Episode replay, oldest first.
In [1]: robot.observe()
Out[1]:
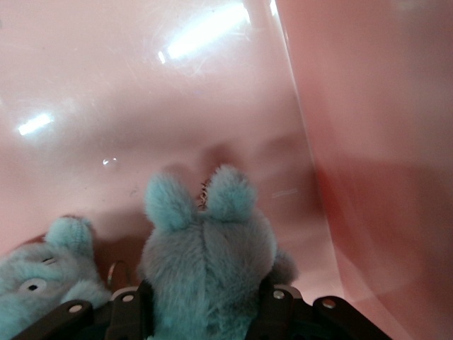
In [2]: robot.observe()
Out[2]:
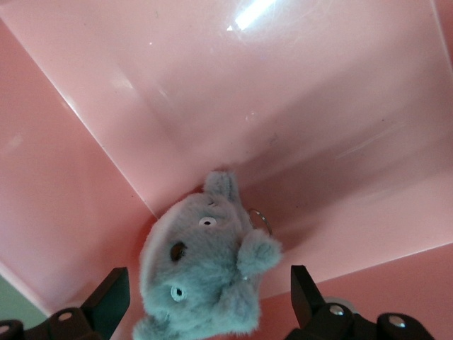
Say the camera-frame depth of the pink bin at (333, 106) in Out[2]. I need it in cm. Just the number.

16.8

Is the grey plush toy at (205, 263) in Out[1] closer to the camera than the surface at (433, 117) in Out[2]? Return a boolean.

true

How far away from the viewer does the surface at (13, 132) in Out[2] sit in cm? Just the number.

16.3

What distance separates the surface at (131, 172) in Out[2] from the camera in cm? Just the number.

21.0

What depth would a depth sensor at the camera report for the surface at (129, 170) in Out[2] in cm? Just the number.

21.0

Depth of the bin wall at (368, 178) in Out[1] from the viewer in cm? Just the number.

11.1

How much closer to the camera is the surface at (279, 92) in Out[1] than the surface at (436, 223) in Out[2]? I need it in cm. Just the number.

5.1

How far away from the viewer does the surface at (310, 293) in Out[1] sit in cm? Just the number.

18.9

